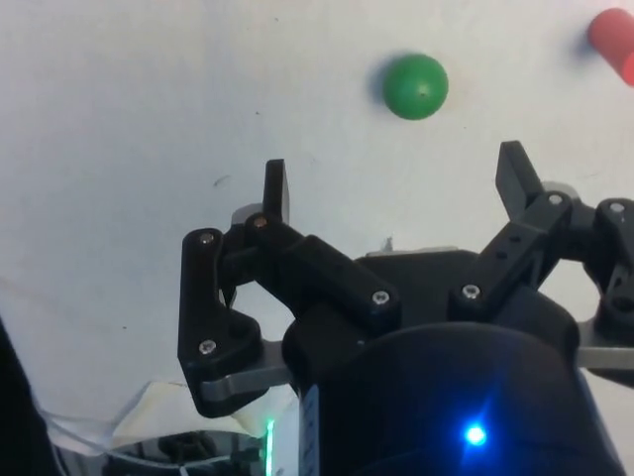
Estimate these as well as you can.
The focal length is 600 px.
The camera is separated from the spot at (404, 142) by 0.47 meters.
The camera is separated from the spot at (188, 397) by 0.69 meters.
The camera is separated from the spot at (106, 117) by 0.45 meters.
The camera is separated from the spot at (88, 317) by 0.60 meters.
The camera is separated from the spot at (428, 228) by 0.53 meters.
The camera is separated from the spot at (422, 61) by 0.40 meters.
